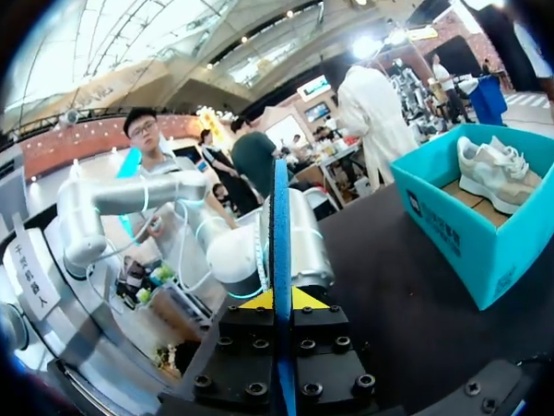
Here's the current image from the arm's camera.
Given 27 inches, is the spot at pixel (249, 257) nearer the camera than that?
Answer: yes
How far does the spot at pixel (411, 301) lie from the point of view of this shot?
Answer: 9.1 inches
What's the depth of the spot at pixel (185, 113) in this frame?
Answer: 192.7 inches
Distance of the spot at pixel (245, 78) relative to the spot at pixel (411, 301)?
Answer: 287.7 inches
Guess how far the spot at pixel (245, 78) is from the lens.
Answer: 223.4 inches
